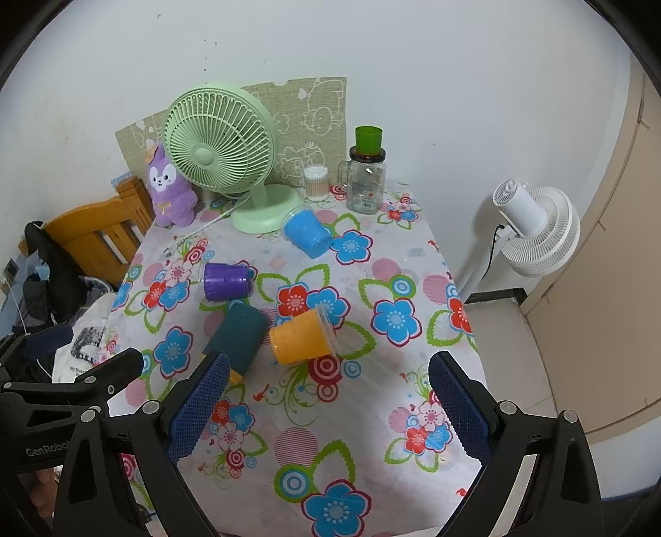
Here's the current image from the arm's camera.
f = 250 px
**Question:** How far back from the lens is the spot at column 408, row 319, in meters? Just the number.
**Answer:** 0.384

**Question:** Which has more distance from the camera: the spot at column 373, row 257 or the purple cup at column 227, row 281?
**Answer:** spot at column 373, row 257

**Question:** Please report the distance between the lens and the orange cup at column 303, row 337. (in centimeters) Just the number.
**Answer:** 31.1

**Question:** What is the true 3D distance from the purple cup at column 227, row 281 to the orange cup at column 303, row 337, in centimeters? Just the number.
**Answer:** 16.2

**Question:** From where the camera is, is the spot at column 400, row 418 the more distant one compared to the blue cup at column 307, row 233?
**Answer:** nope

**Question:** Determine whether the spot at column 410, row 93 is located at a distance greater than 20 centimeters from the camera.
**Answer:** yep

